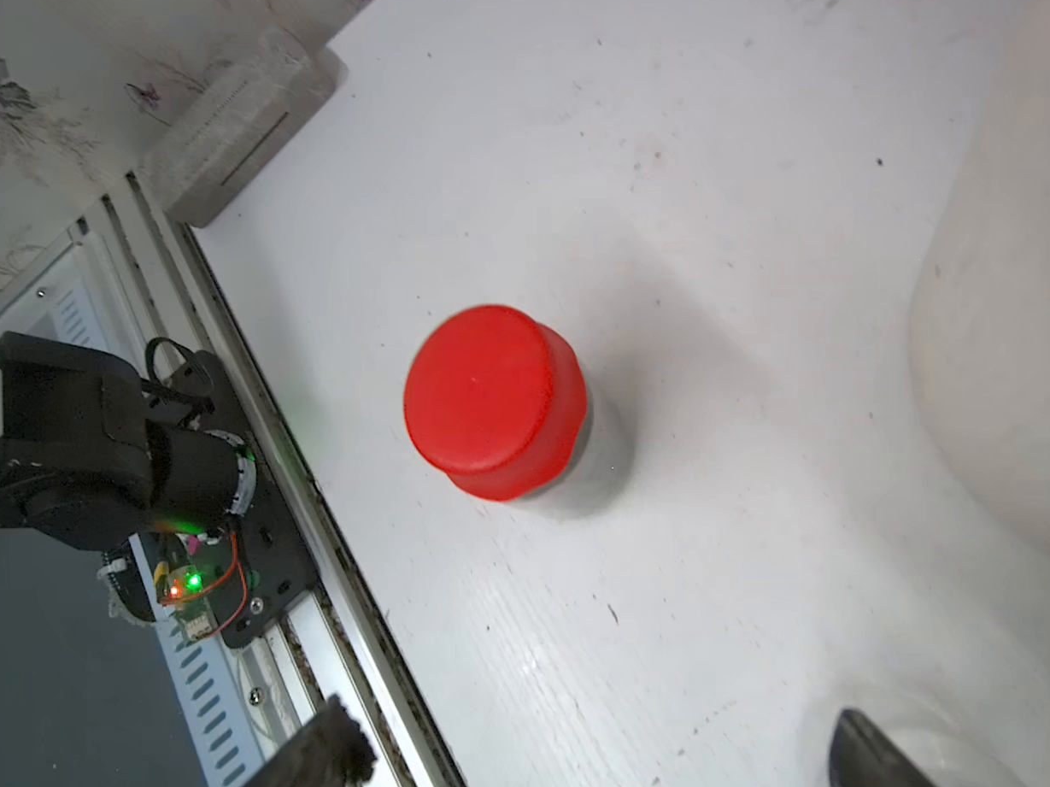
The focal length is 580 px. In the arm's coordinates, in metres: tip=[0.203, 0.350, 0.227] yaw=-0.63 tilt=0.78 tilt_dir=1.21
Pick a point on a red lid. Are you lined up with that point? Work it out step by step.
Red lid: at (496, 381)
Where the gripper would land if lowered straight down: (694, 642)
Error right in the image ≈ -0.059 m
Error up in the image ≈ 0.094 m
Image right, in the arm's axes = (cos(yaw), sin(yaw)) = (cos(-0.63), sin(-0.63)) = (0.808, -0.589)
Image up, in the arm's axes = (-sin(yaw), cos(yaw)) = (0.589, 0.808)
Move = error right × image right + error up × image up = -0.059 × (0.808, -0.589) + 0.094 × (0.589, 0.808) = (0.008, 0.111) m
Goal = tip + move = (0.203, 0.350) + (0.008, 0.111) = (0.211, 0.461) m
Length of the move = √(0.008² + 0.111²) = 0.111 m
Lined up (within 0.02 m)? 0.111 ≥ 0.02, so no
